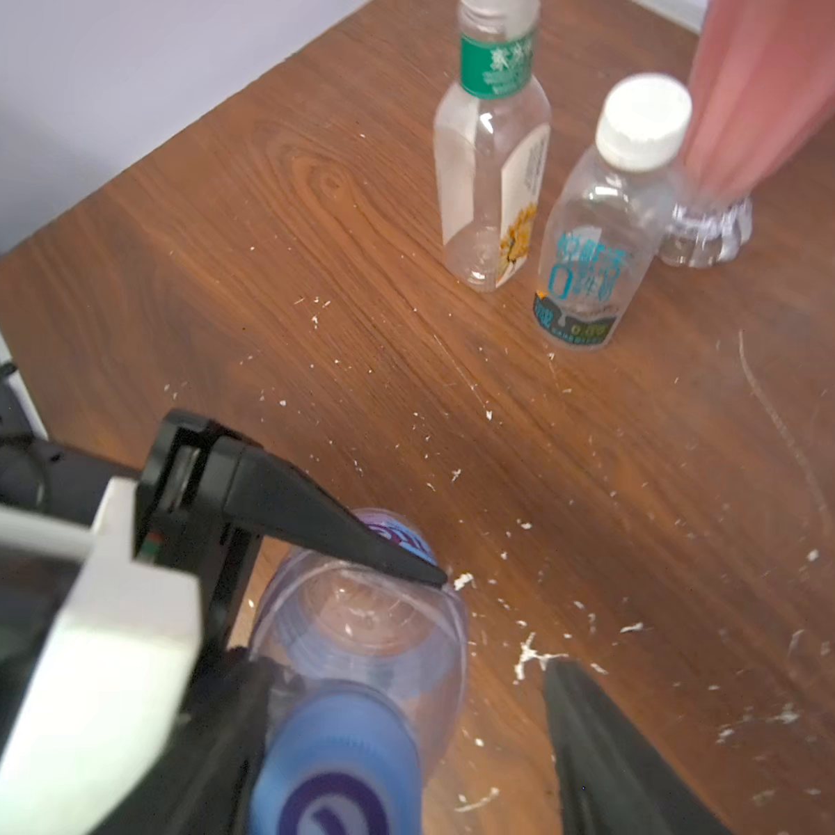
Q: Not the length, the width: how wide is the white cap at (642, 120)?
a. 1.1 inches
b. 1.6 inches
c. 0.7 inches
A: b
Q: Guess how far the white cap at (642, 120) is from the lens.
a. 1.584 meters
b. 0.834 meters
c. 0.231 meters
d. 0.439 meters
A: c
